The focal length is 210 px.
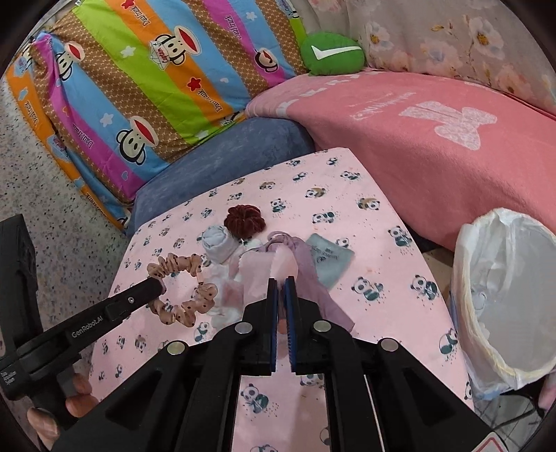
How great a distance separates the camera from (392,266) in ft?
0.76

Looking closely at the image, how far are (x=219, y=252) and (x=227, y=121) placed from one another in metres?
0.86

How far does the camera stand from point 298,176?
42.2 centimetres

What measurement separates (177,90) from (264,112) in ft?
1.32

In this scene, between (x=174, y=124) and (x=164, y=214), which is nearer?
(x=164, y=214)

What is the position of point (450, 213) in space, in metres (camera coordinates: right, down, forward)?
(0.332, -0.041, 0.319)

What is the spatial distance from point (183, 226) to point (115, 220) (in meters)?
0.65

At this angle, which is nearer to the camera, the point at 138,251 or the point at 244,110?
the point at 138,251

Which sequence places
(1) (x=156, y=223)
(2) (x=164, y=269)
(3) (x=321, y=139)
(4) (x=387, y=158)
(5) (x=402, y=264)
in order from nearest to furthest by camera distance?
1. (2) (x=164, y=269)
2. (5) (x=402, y=264)
3. (4) (x=387, y=158)
4. (1) (x=156, y=223)
5. (3) (x=321, y=139)

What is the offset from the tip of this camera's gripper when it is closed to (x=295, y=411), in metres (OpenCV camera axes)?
(0.015, 0.143, 0.033)

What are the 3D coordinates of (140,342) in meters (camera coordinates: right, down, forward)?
(-0.241, 0.190, 0.283)

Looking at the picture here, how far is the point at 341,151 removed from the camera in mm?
442

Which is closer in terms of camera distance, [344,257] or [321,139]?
[344,257]

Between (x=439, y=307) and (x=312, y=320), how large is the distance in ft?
0.61

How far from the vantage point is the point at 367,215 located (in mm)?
295

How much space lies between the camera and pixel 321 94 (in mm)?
650

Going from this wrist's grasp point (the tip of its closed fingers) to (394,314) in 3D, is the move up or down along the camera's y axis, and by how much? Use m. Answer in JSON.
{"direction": "down", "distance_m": 0.048}

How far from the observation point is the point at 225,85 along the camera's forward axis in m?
0.80

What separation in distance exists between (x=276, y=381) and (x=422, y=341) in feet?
0.52

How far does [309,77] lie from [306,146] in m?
0.56

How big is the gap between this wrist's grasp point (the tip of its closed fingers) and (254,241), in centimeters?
21.8

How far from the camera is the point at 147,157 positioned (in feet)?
2.59

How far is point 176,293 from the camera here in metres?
0.33

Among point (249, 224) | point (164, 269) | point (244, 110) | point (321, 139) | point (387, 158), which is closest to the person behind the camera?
point (164, 269)

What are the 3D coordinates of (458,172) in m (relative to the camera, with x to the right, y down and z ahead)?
(0.311, -0.106, 0.265)

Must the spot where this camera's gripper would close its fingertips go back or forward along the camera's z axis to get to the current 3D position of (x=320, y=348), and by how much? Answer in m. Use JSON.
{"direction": "back", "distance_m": 0.058}

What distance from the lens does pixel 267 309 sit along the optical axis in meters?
0.09
